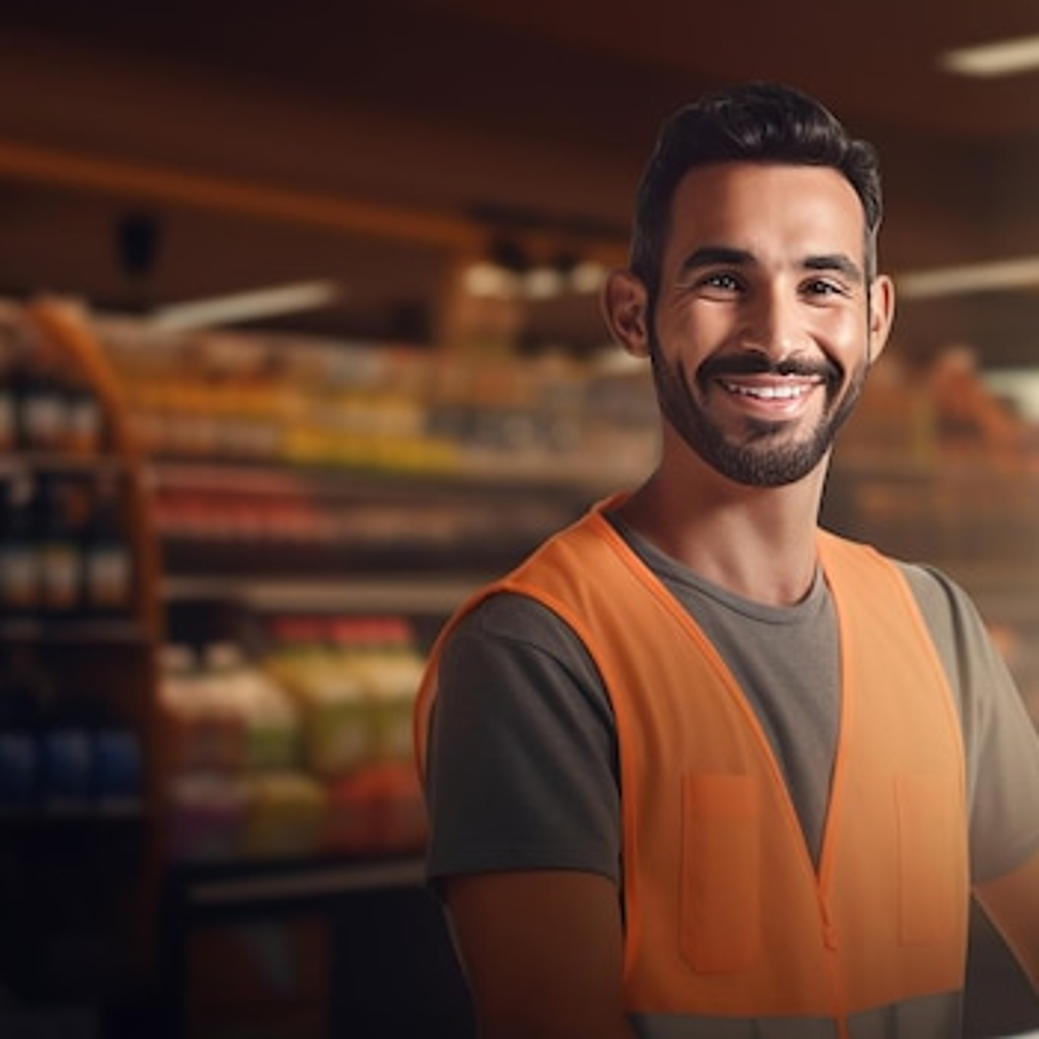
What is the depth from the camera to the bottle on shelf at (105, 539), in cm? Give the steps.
Edges: (106, 480), (109, 615)
True size across the line of sight ≈ 31.4 cm
Size in the image = √((109 − 106)² + (615 − 480)²) = 135 px
Focal length ≈ 1980 px
Distance = focal length × true size ÷ size in the image = 1980 × 31.4 ÷ 135 = 460.5 cm
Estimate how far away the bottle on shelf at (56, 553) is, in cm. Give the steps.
Edges: (54, 476), (62, 614)
True size across the line of sight ≈ 31.7 cm
Size in the image = √((62 − 54)² + (614 − 476)²) = 138 px
Distance = focal length × true size ÷ size in the image = 1980 × 31.7 ÷ 138 = 454.8 cm
